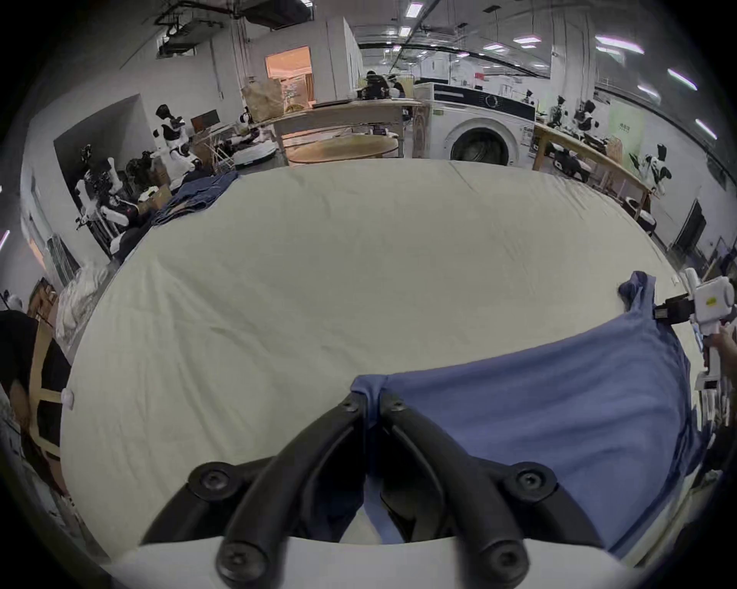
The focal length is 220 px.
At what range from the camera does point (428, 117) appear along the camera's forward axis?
0.80 meters

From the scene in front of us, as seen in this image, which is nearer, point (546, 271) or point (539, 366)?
point (539, 366)

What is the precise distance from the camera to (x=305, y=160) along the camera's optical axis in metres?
1.12

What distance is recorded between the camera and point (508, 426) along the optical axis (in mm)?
127

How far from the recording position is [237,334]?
0.22 m

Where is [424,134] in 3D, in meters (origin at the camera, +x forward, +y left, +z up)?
(0.894, -0.282, 0.821)

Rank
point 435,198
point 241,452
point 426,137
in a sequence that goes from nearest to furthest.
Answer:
point 241,452 → point 435,198 → point 426,137

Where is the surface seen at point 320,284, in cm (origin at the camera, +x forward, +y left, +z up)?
(26.4, 5.9, 1.3)

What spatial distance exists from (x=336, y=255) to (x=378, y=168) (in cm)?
38.1

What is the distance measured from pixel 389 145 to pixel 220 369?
1.44 meters

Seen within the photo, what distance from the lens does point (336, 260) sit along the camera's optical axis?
0.29 metres

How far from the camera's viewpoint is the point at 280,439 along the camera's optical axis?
154 mm

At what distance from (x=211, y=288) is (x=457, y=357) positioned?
0.34 metres

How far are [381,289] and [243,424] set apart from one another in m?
0.21

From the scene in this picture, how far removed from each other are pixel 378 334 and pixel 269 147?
376.4cm

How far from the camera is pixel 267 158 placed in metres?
2.77

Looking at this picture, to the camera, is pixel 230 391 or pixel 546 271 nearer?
pixel 230 391

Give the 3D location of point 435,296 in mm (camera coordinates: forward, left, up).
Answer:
(245, -77, -2)

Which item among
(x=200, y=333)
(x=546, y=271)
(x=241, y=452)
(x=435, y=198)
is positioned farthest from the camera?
(x=435, y=198)

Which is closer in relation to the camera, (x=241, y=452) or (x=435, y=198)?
(x=241, y=452)

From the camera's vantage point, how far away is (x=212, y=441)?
0.476 ft

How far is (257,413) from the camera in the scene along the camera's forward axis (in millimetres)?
168

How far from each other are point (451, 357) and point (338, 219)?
282 millimetres
